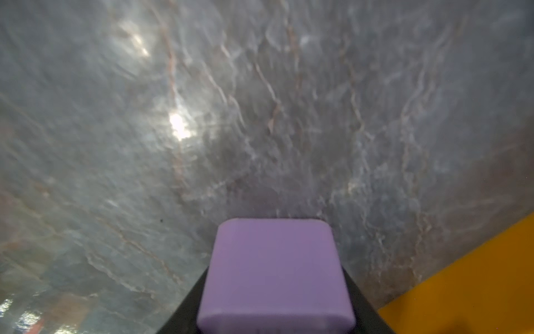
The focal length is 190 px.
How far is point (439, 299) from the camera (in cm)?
9.9
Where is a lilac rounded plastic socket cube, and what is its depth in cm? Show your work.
Pixel: (275, 288)
Opposite edges: (207, 276), (343, 276)
Size in pixels = 343 − 207 = 136 px
Physical size ≈ 4.8 cm
Distance from the camera = focal length × physical size ÷ size in pixels = 190 × 4.8 ÷ 136 = 6.7 cm
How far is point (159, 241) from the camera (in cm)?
8.5
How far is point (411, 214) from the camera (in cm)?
7.7
